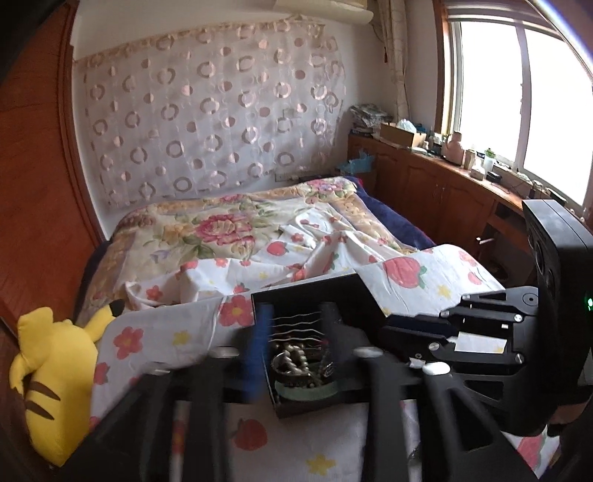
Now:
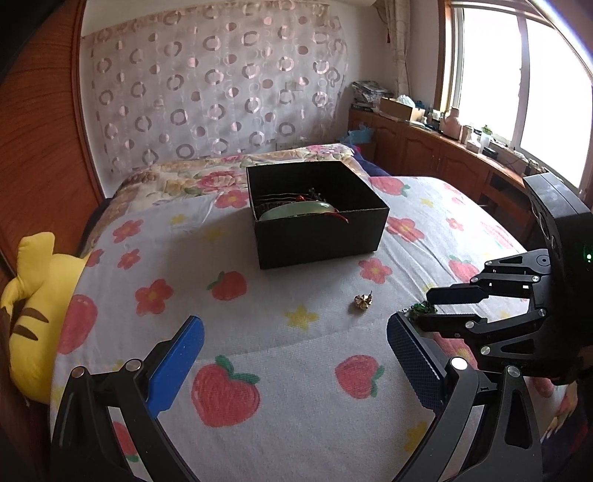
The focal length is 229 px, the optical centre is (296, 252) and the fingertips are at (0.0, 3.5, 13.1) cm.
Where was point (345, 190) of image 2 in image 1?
[362, 309]
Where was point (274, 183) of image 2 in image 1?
[284, 304]
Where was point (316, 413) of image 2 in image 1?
out of view
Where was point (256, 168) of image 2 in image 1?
[262, 293]
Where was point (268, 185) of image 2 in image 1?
[277, 306]
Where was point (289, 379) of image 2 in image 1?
out of view
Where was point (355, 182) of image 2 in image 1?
[374, 307]
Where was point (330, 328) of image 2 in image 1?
[346, 471]
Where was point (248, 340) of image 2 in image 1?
out of view
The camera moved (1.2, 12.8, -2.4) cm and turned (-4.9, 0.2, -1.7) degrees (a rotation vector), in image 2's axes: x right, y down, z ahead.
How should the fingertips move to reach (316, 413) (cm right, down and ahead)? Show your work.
Match in image 1: out of view, so can't triangulate
Estimated depth ≈ 12.1 cm
Right of the camera ≈ 1.3 cm
Down from the camera ≈ 10.4 cm
From the fingertips = (right, down, depth) − fingertips = (1.3, 10.4, 12.1) − (0.0, 3.5, 13.1) = (1.3, 6.9, -1.0) cm
Would closing now pinch that exact spot? no
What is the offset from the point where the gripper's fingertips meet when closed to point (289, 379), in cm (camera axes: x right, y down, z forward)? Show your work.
Match in image 1: out of view, so can't triangulate
Estimated depth ≈ 13.9 cm
Right of the camera ≈ -0.5 cm
Down from the camera ≈ 8.6 cm
From the fingertips = (right, down, depth) − fingertips = (-0.5, 8.6, 13.9) − (0.0, 3.5, 13.1) = (-0.5, 5.1, 0.8) cm
Would closing now pinch that exact spot? no
